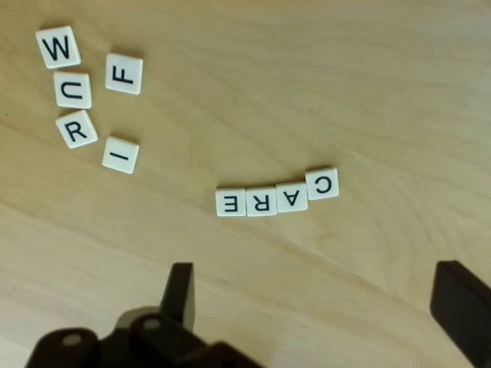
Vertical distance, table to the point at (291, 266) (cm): 0.0
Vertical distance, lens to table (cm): 25.0
